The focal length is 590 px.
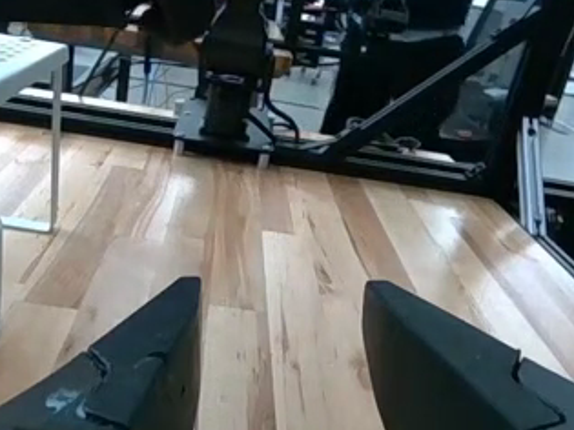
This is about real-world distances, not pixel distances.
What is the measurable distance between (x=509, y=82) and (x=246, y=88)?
36.1cm

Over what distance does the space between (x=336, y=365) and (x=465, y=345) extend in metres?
0.338

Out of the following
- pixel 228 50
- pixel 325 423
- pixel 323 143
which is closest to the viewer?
pixel 325 423

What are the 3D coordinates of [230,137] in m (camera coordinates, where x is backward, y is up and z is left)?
(-0.783, 0.103, 0.077)

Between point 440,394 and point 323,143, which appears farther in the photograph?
point 323,143

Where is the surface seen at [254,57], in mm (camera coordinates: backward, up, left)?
(-699, 187, 40)

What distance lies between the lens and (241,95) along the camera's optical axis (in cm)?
74.2

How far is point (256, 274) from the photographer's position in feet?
1.662

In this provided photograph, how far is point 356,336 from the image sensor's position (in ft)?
1.470

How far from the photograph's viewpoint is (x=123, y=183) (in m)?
0.642

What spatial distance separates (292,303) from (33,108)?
51.2cm

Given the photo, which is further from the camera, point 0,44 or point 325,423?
point 0,44

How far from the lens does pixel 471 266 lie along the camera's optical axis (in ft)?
2.019

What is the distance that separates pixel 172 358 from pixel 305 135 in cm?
79.2

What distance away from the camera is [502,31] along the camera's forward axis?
77.0 centimetres

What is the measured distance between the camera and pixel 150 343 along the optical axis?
77mm

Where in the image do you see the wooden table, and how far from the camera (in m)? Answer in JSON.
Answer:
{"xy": [268, 276], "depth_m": 0.508}

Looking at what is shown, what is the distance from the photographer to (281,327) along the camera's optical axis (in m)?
0.437
